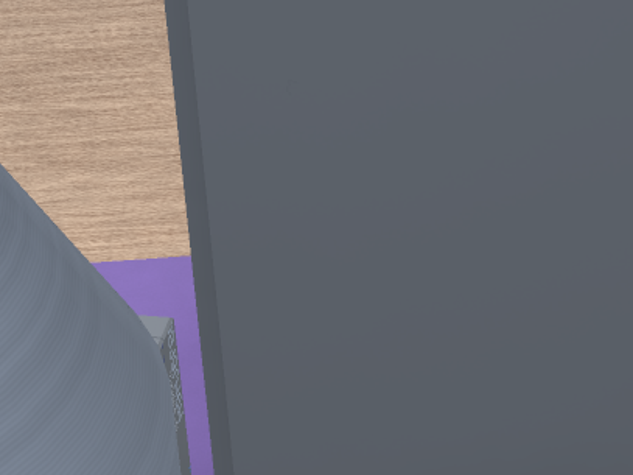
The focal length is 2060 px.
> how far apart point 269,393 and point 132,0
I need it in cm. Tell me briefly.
The estimated distance from point 132,0 to point 269,393 is 263cm.
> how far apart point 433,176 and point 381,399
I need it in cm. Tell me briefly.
The estimated distance from point 381,399 to point 433,176 is 5cm.
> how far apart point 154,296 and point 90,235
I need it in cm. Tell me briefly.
The estimated distance from point 90,235 to point 154,296 is 179cm.
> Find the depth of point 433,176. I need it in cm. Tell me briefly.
The range from the camera to point 433,176 is 34cm.
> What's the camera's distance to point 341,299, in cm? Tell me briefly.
The estimated depth of point 341,299 from the camera is 35cm.
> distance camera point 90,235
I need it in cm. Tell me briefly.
By my estimate, point 90,235 is 245cm from the camera.
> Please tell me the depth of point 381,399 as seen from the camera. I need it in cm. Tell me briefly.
Point 381,399 has a depth from the camera of 37cm.
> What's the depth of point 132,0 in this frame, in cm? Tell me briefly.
From the viewpoint of this photo, point 132,0 is 296cm away.
